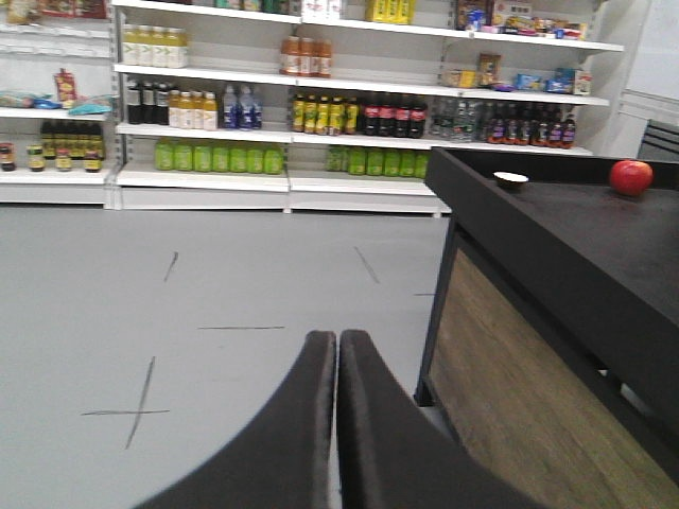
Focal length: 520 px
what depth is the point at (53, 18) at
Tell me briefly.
The point at (53, 18) sits 2.78 m from the camera.

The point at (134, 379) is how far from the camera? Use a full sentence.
The distance from the camera to the point at (134, 379) is 1.57 m.

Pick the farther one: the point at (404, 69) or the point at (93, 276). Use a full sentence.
Depth comparison of the point at (404, 69) and the point at (93, 276): the farther is the point at (404, 69).

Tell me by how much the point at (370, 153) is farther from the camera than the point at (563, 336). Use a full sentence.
The camera's distance to the point at (370, 153) is greater than its distance to the point at (563, 336) by 2.33 m.

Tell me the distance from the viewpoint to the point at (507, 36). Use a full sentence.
From the lens, the point at (507, 36) is about 2.89 m away.

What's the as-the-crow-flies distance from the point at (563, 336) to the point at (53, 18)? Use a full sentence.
The distance separating the point at (563, 336) and the point at (53, 18) is roughly 2.97 m.

